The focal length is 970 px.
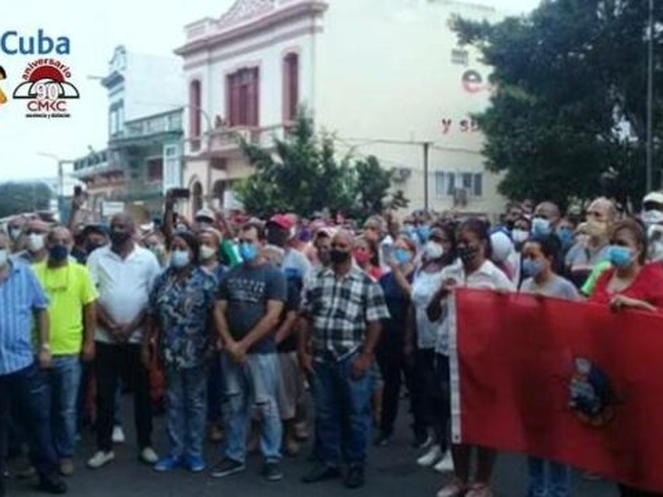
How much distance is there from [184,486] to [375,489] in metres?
1.32

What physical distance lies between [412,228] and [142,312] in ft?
18.2

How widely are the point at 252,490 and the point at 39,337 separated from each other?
1.78 meters

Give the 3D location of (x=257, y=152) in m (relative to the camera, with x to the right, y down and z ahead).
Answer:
(-2.10, -2.74, 27.82)

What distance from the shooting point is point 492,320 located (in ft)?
18.9

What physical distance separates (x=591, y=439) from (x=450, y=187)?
30.8 meters

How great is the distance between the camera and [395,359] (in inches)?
311

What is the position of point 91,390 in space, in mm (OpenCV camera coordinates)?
(-2088, 1236, 8589)

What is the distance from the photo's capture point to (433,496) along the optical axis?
6.41 meters

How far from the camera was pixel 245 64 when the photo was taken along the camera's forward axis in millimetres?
37441

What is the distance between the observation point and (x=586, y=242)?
7917 mm

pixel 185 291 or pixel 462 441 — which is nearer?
pixel 462 441

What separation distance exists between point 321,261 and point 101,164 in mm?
49285

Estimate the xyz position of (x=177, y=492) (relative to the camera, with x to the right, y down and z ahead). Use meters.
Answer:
(-1.04, 1.65, 6.63)

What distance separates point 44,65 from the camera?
2035 centimetres

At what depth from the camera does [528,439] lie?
5.60 metres

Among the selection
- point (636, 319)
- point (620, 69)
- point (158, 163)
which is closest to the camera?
point (636, 319)

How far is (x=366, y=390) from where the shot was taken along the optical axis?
6664 millimetres

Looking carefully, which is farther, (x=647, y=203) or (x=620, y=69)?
(x=620, y=69)

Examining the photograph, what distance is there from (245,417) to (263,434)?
19 centimetres

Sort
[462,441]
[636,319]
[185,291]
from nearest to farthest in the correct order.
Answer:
[636,319], [462,441], [185,291]

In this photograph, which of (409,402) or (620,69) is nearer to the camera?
(409,402)

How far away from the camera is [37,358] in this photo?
6667mm
